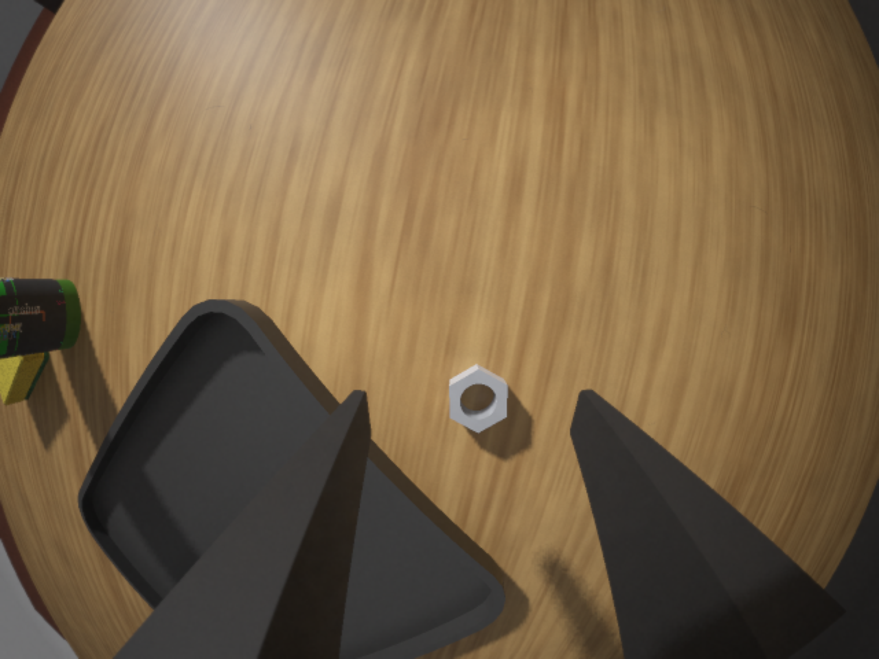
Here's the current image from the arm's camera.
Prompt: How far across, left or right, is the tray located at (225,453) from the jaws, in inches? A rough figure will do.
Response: left by 5 inches

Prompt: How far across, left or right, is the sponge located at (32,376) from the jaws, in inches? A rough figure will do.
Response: left by 15 inches

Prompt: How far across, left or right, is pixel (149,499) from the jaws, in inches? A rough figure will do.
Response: left by 9 inches

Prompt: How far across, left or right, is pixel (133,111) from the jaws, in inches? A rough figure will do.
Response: left by 9 inches

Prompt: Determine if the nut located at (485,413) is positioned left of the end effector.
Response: no

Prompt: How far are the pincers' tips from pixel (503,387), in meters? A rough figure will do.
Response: around 0.06 meters

